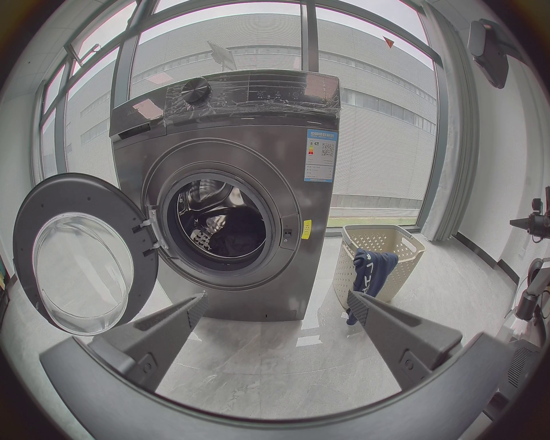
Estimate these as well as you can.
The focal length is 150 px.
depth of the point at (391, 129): 910 mm.
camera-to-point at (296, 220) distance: 361 mm.
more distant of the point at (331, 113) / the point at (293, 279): The point at (293, 279).
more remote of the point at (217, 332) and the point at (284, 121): The point at (217, 332).
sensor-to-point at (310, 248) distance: 394 mm.
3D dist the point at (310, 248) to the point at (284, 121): 313 mm.
